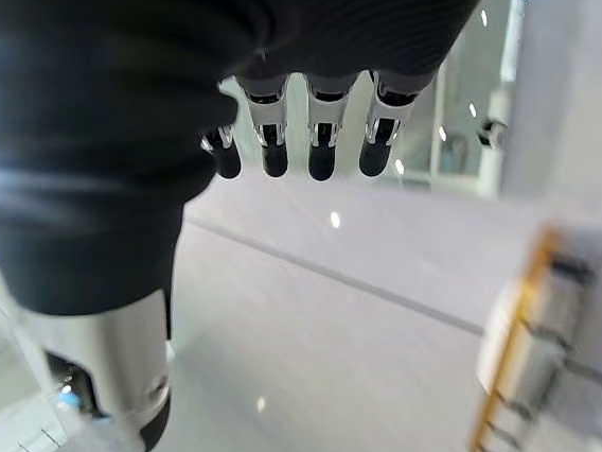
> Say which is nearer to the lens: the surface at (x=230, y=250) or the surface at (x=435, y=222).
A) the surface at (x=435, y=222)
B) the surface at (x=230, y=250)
A
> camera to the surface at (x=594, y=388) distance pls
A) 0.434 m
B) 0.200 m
A
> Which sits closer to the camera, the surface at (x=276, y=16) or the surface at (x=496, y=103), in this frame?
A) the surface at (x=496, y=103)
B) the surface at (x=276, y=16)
B
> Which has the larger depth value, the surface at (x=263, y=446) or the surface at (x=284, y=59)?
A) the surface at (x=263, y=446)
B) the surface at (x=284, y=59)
A
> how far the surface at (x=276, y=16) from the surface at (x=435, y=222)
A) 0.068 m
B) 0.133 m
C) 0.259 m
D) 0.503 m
D
